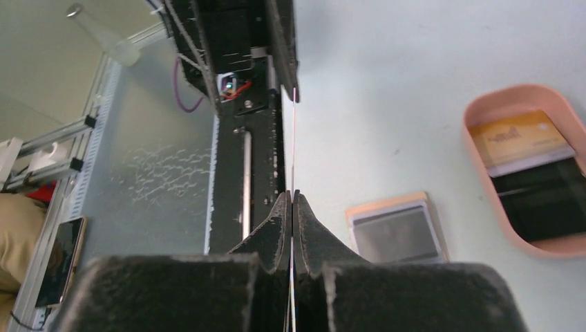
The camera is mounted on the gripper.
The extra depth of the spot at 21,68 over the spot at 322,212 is 28.5 in.
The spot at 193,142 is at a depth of 22.7 in.
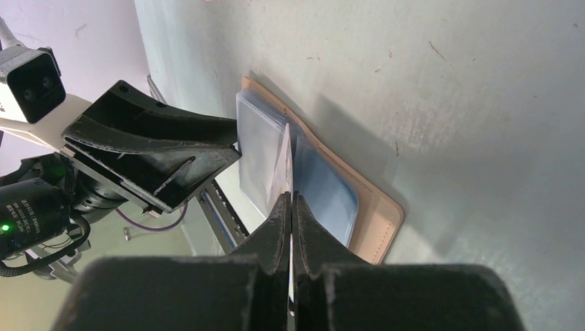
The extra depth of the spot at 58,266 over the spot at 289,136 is 24.5 in.
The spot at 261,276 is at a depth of 1.5 in.
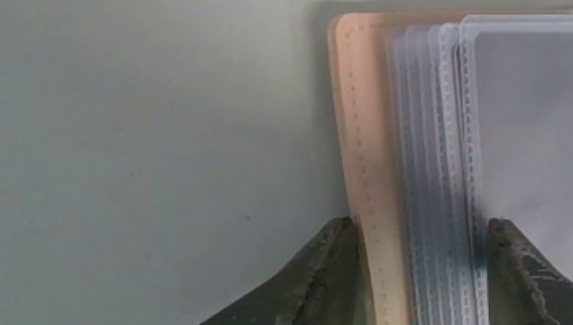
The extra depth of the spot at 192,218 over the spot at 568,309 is 2.0 in.
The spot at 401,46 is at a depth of 5.8 in.
